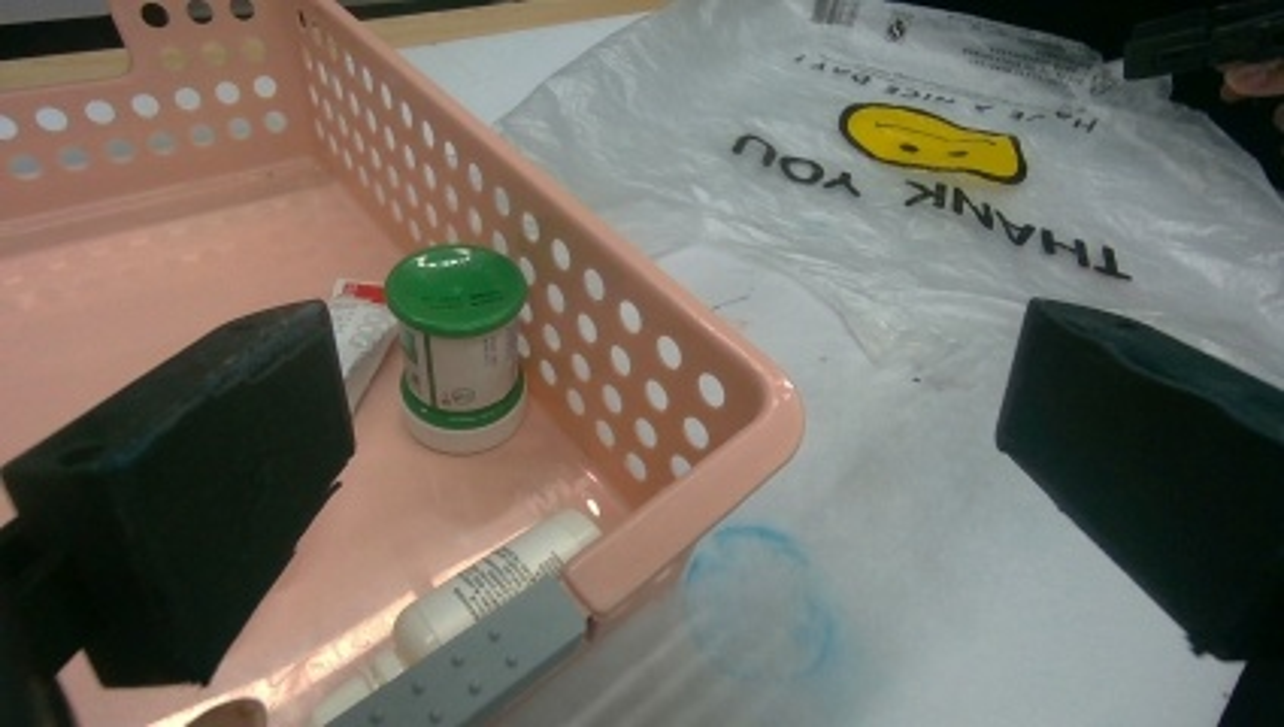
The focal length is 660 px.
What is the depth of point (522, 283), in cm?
19.3
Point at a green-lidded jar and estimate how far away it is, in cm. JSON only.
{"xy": [455, 286], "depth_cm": 18.7}
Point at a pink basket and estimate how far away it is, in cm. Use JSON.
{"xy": [228, 177], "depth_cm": 29.1}
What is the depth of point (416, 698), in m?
0.090
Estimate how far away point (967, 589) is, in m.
0.207
